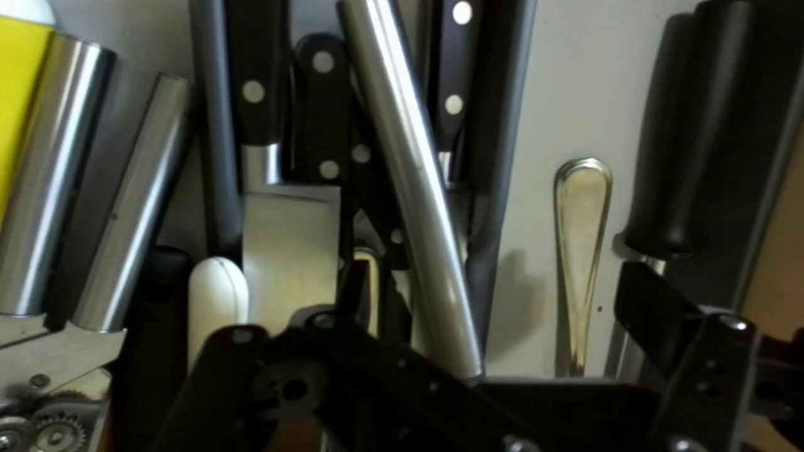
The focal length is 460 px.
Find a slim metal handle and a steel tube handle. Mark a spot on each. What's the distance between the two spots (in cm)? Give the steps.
Slim metal handle: at (583, 214), depth ≈ 22.1 cm
Steel tube handle: at (418, 207), depth ≈ 18.3 cm
Gap in the image plane ≈ 8.0 cm
Depth gap = 22.1 − 18.3 = 3.8 cm
Total distance = √(gap in the image plane² + depth gap²) = √(8.0² + 3.8²) = 8.9 cm
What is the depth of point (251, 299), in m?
0.19
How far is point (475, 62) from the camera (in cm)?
18.9
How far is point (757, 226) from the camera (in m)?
0.20
